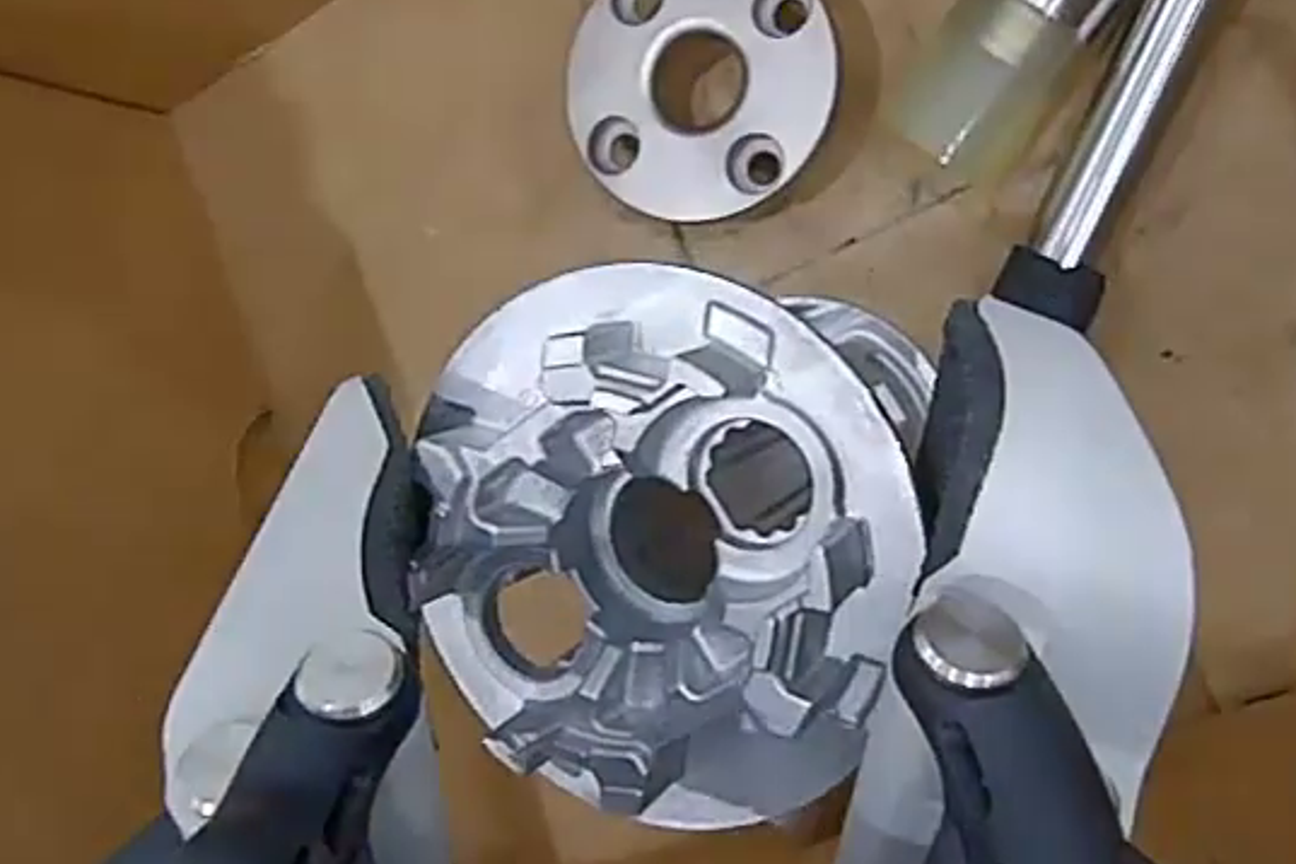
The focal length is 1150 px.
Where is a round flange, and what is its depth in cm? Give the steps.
Location: (710, 15)
Endpoints: (568, 78), (838, 78)
Size in pixels = 838 - 568 = 270 px
Actual size ≈ 5.5 cm
Depth = focal length * actual size / size in pixels = 1150 * 5.5 / 270 = 23.4 cm
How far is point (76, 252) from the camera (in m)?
0.245
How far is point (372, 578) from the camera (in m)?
0.103
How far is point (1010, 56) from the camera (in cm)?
21.7
